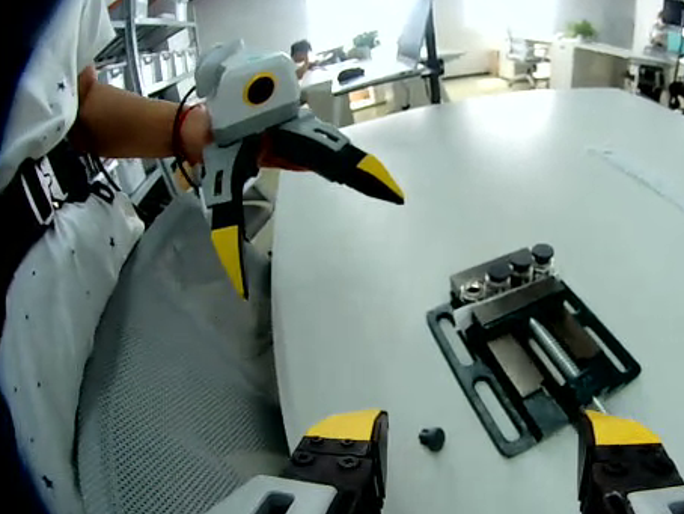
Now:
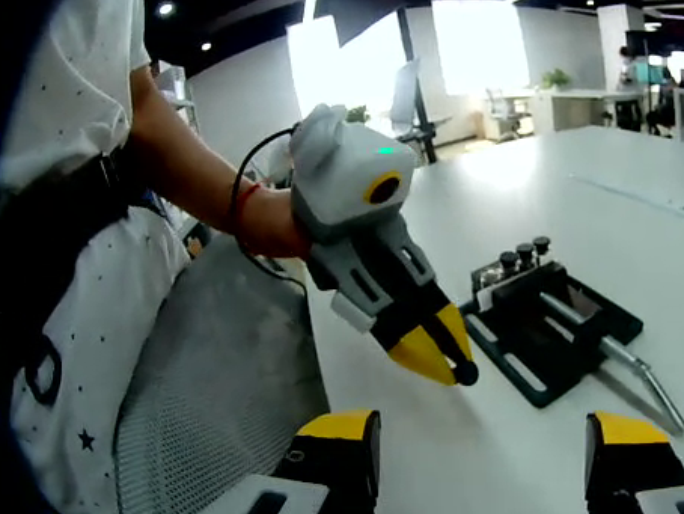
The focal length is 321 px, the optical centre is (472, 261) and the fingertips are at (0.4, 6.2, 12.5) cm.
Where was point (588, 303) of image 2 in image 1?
[584, 337]
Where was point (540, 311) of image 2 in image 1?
[527, 339]
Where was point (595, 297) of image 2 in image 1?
[594, 326]
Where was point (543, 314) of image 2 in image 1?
[530, 342]
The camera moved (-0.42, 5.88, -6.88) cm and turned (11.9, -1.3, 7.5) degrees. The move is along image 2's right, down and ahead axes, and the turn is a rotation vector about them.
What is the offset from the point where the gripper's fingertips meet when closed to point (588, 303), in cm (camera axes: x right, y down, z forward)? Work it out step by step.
In image 1: (584, 337)
Lens distortion: small
Corrected for the turn = (584, 337) rotated by (-11.9, 1.3, -7.5) degrees = (615, 395)
Disparity in y = 395 - 303 = 92 px
Pixels from centre = 395 - 261 = 134 px
Depth = (focal length * move down - pixels from centre * move ahead) / disparity = (321 * 5.88 - 134 * (-6.88)) / 92 = (1887.48 - (-921.92)) / 92 = 2809.4 / 92 = 30.5 cm
Right of the camera: about 11.6 cm
Down from the camera: about 4.2 cm
Offset = (right, down, depth) - fingertips = (11.6, 4.2, 30.5) - (0.4, 6.2, 12.5) = (11.2, -2.0, 18.0) cm
Would the fingertips close on that exact spot? no
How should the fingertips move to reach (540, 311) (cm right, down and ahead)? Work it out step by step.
In image 1: (527, 339)
Lens distortion: small
Corrected for the turn = (527, 339) rotated by (-11.9, 1.3, -7.5) degrees = (554, 406)
Disparity in y = 406 - 311 = 95 px
Pixels from centre = 406 - 261 = 145 px
Depth = (focal length * move down - pixels from centre * move ahead) / disparity = (321 * 5.88 - 145 * (-6.88)) / 95 = (1887.48 - (-997.6)) / 95 = 2885.08 / 95 = 30.4 cm
Right of the camera: about 6.6 cm
Down from the camera: about 4.8 cm
Offset = (right, down, depth) - fingertips = (6.6, 4.8, 30.4) - (0.4, 6.2, 12.5) = (6.2, -1.4, 17.9) cm
Would the fingertips close on that exact spot? no
